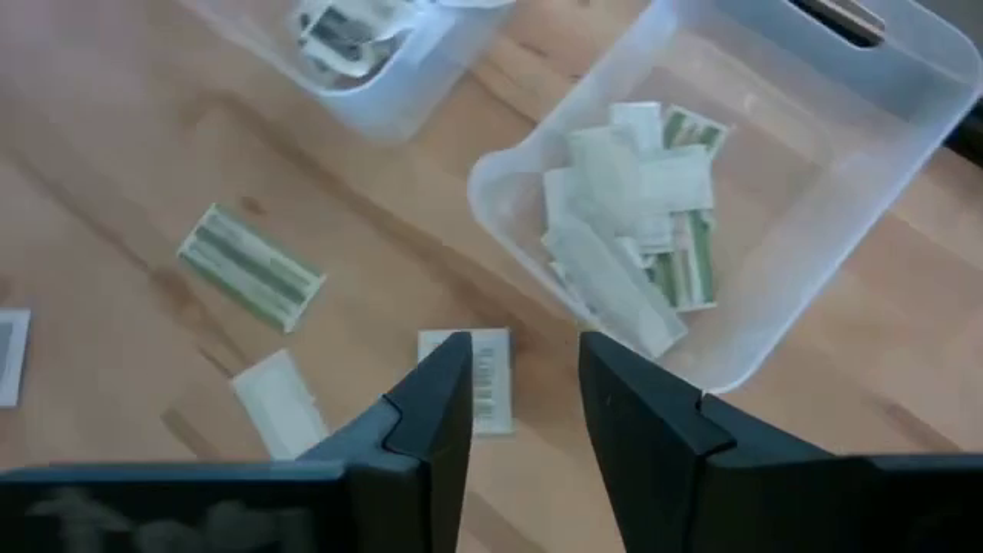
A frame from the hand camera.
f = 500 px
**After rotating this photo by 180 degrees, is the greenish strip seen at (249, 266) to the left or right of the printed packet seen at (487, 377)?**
Right.

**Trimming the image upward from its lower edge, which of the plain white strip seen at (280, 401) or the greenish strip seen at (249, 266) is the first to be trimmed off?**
The plain white strip.

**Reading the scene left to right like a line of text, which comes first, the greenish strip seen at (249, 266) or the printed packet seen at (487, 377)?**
The greenish strip.

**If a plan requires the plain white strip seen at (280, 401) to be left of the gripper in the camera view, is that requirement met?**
Yes.

